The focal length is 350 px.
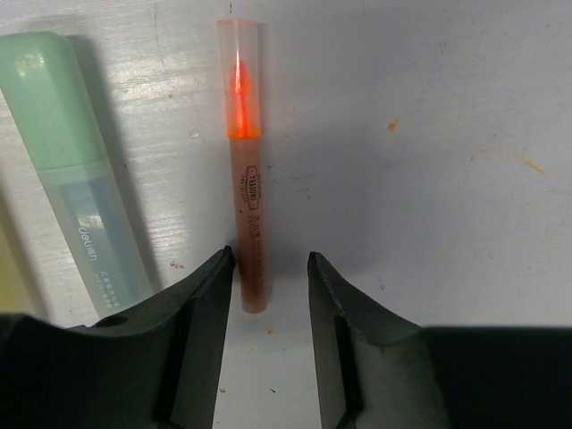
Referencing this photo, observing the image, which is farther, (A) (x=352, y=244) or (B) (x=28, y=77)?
(A) (x=352, y=244)

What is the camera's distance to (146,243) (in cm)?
14.5

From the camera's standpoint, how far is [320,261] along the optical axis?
12.9 centimetres

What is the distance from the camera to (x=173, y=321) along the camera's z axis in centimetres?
7.9

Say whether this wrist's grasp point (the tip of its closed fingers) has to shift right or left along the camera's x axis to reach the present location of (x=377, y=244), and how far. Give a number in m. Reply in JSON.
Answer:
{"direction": "right", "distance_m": 0.048}

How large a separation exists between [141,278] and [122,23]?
0.095m

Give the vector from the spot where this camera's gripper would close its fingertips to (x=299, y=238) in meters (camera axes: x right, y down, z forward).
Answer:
(0.013, -0.008, 0.004)

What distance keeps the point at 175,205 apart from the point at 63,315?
0.073 metres

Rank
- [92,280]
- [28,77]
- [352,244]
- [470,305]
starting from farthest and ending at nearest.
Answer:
[470,305], [352,244], [92,280], [28,77]

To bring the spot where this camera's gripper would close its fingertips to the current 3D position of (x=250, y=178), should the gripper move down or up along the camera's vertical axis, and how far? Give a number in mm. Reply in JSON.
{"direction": "up", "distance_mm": 33}

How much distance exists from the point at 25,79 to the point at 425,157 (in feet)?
0.481

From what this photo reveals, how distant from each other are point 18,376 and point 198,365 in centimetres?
6.4

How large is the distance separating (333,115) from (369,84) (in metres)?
0.018

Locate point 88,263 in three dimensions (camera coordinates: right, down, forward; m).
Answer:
(-0.075, 0.018, 0.134)

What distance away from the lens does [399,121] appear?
5.51 inches

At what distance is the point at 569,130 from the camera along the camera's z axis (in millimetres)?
150

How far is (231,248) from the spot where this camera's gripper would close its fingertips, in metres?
0.018

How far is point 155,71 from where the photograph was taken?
0.123 metres

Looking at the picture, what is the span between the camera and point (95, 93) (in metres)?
0.123

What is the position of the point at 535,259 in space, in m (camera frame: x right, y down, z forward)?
(0.126, 0.021, 0.173)

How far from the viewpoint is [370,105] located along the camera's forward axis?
0.136 m

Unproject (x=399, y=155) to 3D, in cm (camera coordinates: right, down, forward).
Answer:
(4.8, -2.5, 14.5)

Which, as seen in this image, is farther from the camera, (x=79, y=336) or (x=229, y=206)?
(x=229, y=206)

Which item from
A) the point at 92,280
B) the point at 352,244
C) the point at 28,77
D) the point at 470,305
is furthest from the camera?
the point at 470,305

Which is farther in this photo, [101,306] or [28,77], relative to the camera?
[101,306]

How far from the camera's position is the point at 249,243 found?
0.478 ft

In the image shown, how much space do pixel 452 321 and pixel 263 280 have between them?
0.341 ft
